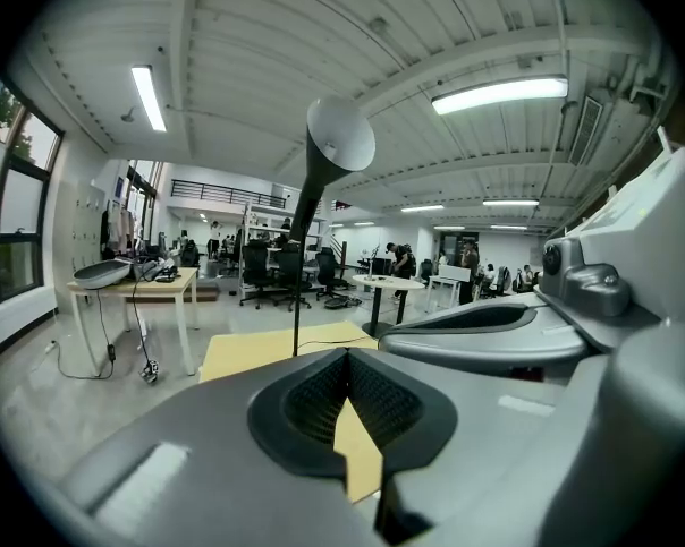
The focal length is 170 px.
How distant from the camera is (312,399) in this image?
2.96 inches

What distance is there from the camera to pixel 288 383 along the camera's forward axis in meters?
0.068

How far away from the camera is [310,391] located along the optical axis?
0.242 ft

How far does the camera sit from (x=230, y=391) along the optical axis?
5.8cm
